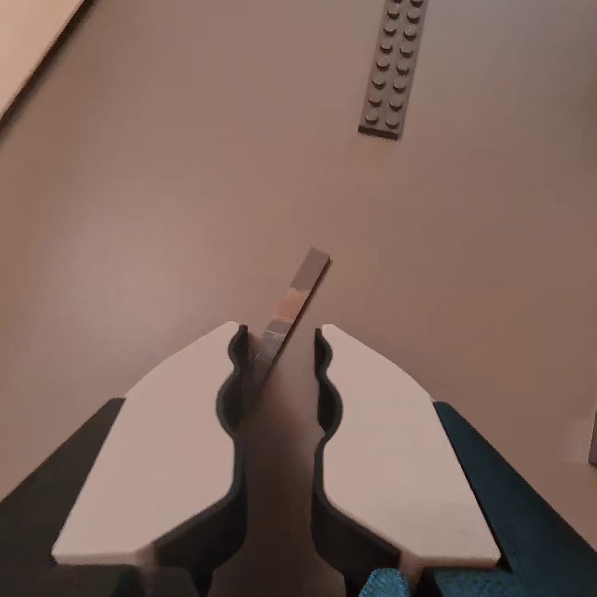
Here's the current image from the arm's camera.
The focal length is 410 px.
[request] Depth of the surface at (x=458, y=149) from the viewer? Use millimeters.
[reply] 173 mm.
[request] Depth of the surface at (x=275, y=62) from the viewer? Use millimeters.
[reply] 181 mm.
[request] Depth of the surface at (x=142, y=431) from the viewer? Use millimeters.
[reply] 80 mm.
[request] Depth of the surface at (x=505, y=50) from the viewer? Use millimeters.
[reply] 188 mm.
